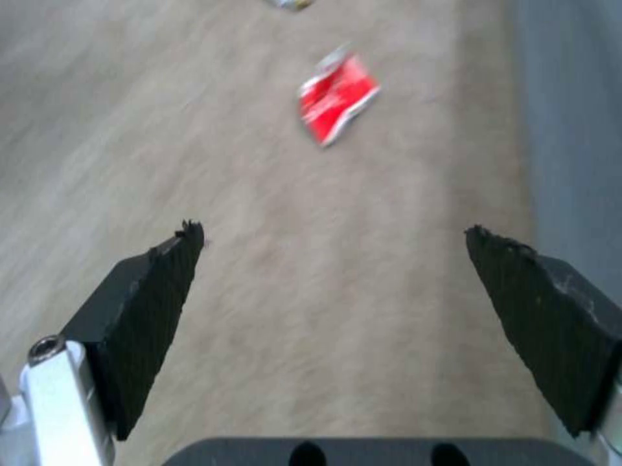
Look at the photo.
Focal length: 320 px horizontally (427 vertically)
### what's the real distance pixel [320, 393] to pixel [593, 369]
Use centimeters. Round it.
29cm.

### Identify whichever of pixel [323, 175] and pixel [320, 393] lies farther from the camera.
Pixel [323, 175].

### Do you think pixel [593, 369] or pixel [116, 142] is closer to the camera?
Pixel [593, 369].

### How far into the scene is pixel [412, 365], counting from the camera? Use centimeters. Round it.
36cm.

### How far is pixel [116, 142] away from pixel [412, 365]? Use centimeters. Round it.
48cm.

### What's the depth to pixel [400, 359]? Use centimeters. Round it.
37cm.

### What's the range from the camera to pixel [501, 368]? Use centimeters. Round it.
37cm.

